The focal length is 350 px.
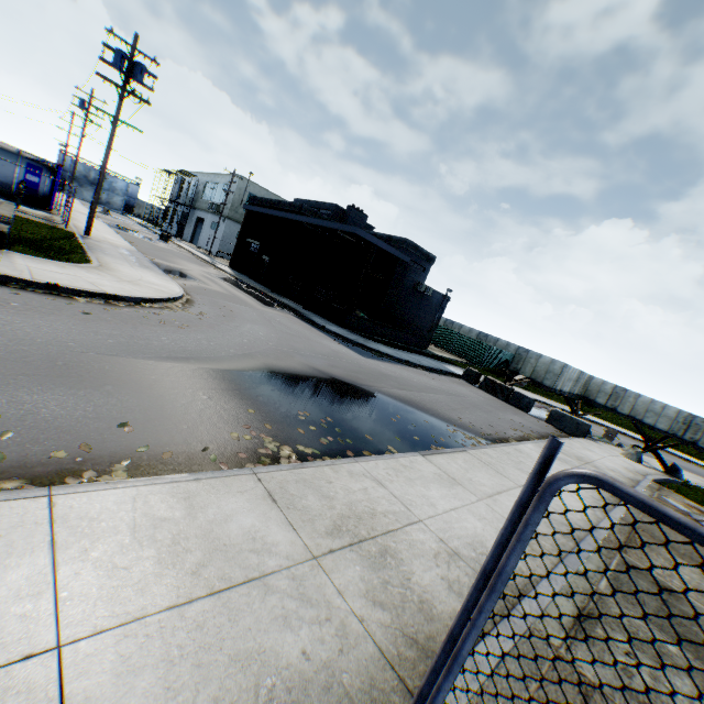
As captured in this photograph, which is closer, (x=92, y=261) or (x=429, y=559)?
(x=429, y=559)

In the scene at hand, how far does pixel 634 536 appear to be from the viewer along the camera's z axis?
7.14 metres

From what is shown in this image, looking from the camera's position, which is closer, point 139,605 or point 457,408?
point 139,605

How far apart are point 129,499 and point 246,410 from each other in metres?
3.16

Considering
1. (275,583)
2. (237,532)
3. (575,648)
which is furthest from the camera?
(575,648)

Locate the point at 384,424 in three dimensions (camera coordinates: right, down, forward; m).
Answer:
(0.79, 1.74, 8.52)

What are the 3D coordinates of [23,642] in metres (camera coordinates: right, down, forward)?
(-1.86, 1.65, 2.00)

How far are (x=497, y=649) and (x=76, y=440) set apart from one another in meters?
4.83

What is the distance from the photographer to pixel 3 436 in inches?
144

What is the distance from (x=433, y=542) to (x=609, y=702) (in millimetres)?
1924

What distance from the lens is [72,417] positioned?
4.36 m

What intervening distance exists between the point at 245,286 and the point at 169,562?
2480 centimetres

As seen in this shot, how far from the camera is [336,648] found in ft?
8.68

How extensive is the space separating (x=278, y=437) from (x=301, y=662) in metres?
3.61

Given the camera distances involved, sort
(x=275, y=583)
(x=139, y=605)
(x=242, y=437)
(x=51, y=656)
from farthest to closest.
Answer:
(x=242, y=437)
(x=275, y=583)
(x=139, y=605)
(x=51, y=656)

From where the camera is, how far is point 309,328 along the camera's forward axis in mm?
18422

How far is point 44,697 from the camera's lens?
5.98ft

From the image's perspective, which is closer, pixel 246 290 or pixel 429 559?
pixel 429 559

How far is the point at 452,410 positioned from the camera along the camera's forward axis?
12664 mm

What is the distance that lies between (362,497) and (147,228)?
5633cm

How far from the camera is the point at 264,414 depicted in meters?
6.52

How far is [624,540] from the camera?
672 centimetres

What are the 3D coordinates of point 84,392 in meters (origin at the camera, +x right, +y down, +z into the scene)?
(-3.79, 0.57, 4.98)
